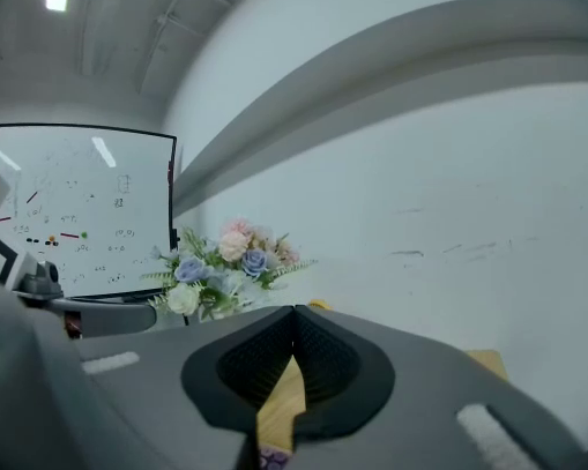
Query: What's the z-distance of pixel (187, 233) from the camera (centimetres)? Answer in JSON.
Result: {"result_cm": 23.5}
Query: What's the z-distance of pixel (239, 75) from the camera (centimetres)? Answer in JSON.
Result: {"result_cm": 49.0}
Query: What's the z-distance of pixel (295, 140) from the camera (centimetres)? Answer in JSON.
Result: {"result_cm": 53.6}
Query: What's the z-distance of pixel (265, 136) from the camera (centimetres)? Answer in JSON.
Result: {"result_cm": 62.4}
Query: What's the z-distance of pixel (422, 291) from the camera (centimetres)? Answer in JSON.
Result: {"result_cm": 33.7}
